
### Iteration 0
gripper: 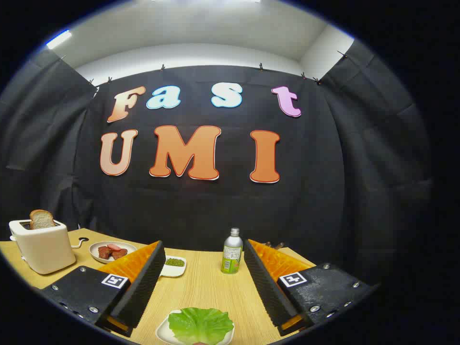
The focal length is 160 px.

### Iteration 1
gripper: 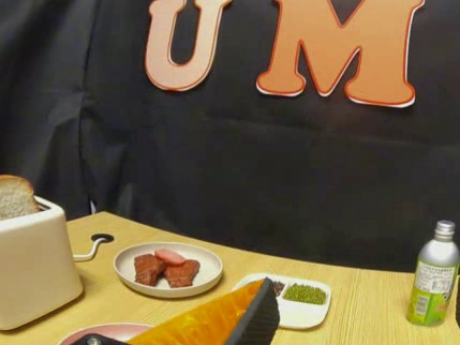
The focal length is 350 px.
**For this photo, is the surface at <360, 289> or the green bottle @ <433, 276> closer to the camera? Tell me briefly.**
the green bottle @ <433, 276>

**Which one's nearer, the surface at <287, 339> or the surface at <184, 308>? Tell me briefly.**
Closer: the surface at <287, 339>

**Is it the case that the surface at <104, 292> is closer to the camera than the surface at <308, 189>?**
yes

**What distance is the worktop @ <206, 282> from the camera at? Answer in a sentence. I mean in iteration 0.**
I'd estimate 36 centimeters.

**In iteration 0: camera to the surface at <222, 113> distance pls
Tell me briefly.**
Estimated at 84 centimeters.

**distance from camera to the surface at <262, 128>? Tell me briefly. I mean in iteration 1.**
86 centimeters.

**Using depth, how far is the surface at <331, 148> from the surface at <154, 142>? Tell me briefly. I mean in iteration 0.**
Around 107 centimeters.

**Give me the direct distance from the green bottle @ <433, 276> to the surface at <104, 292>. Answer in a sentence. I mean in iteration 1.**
I'd say 52 centimeters.

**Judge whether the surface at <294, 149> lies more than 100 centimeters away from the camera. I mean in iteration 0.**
no

